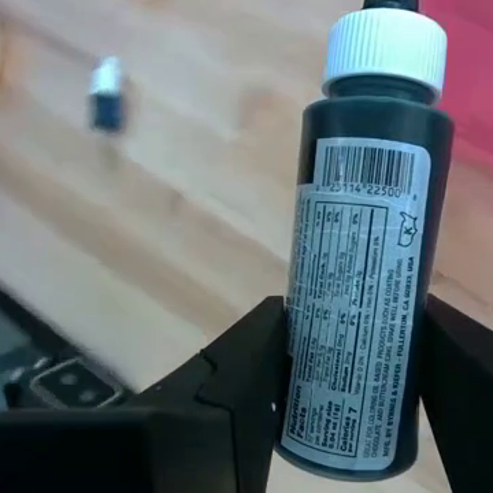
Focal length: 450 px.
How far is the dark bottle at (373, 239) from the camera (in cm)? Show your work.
Actual size ≈ 2.9 cm
Opposite edges: (294, 231), (436, 246)
Size in the image = √((436 - 294)² + (246 - 231)²) = 143 px
Depth = focal length × actual size / size in the image = 450 × 2.9 / 143 = 9.1 cm
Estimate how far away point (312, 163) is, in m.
0.090
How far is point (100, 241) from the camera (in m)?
0.326
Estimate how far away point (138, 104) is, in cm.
31.4
